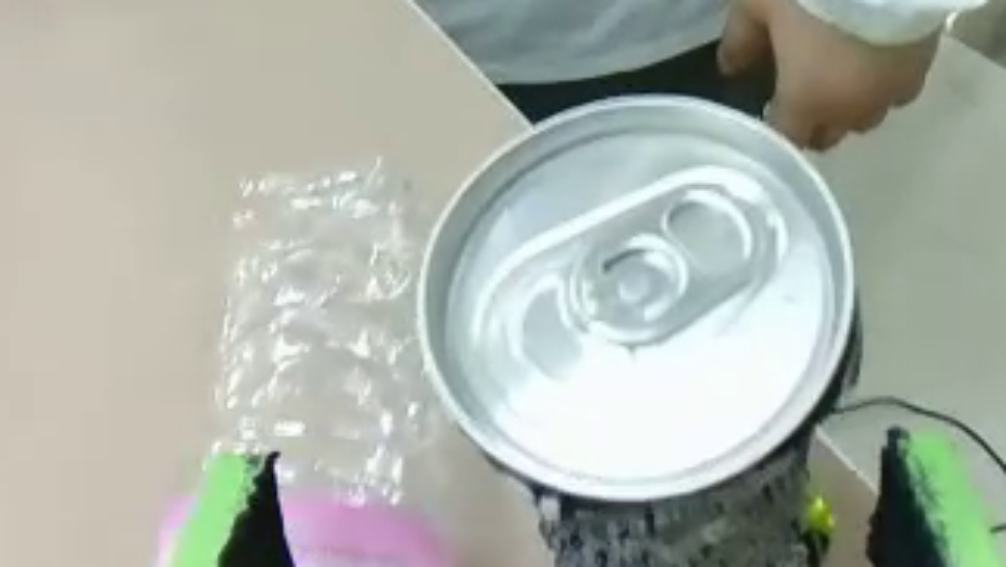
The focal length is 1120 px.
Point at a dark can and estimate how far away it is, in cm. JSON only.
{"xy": [636, 306], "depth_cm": 13.0}
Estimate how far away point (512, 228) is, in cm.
14.0
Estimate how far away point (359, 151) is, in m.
0.289
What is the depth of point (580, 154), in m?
0.144
